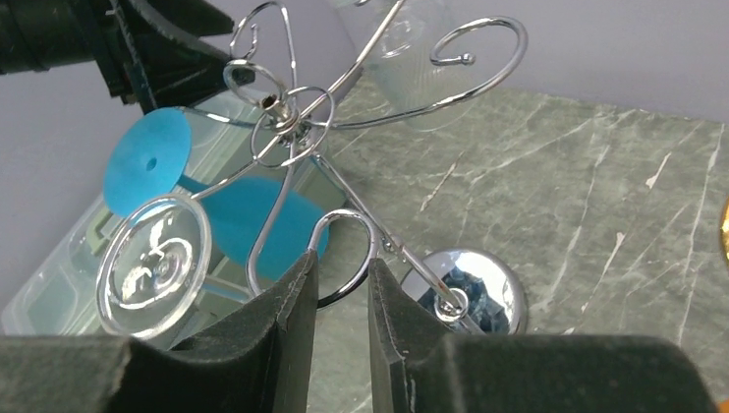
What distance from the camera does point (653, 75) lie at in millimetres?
463

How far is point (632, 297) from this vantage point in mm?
406

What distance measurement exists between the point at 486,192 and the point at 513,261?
10.1 centimetres

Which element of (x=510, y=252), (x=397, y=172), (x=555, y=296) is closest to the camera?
(x=555, y=296)

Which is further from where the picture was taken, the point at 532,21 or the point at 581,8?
the point at 532,21

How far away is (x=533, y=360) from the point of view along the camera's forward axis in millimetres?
32

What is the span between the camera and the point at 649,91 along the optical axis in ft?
1.580

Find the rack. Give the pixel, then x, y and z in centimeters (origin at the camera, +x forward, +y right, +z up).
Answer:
[290,110], at (23.4, -4.1, 5.3)

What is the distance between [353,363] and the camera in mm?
501

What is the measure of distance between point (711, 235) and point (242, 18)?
2.113ft

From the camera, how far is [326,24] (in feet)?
2.453

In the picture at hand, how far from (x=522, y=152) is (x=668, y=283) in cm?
22.0

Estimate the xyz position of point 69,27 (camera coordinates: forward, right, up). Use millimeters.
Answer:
(256, -180, 110)

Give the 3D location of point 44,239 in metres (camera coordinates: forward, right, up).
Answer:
(0.544, -0.417, -0.043)

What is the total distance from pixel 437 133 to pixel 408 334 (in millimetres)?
575

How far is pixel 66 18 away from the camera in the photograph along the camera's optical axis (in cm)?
25.4

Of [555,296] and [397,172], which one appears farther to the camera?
[397,172]

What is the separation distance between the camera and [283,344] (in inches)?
3.14
